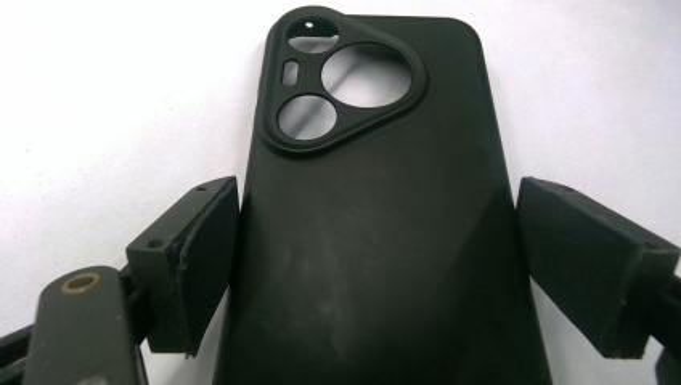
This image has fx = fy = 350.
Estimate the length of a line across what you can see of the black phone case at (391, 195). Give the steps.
Actual size ≈ 6.8 cm
Opposite edges: (244, 195), (511, 195)
Apparent size = 511 - 244 = 267 px
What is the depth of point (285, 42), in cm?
11.0
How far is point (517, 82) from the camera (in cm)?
12.9
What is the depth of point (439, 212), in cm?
8.6
